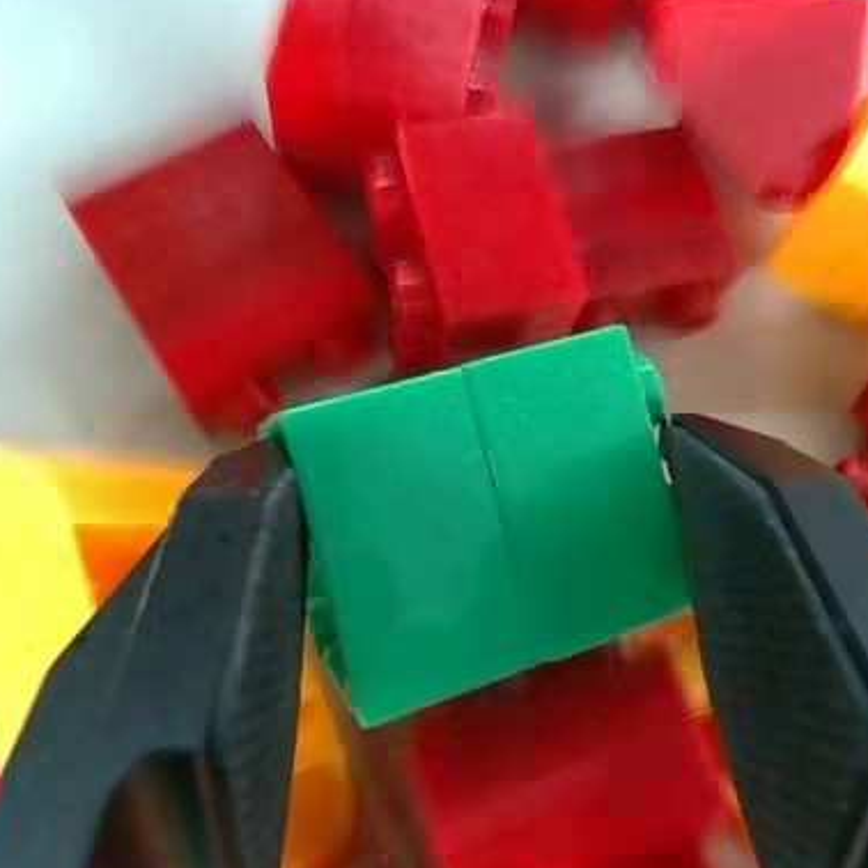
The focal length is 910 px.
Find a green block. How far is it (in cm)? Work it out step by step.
Pixel: (481, 515)
Edges: (312, 572), (669, 479)
Apparent size = √((669 - 312)² + (572 - 479)²) = 369 px
Real size ≈ 3.8 cm
Distance = focal length × real size / apparent size = 910 × 3.8 / 369 = 9.4 cm
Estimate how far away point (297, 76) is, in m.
0.120
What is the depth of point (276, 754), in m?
0.075
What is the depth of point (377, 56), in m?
0.121
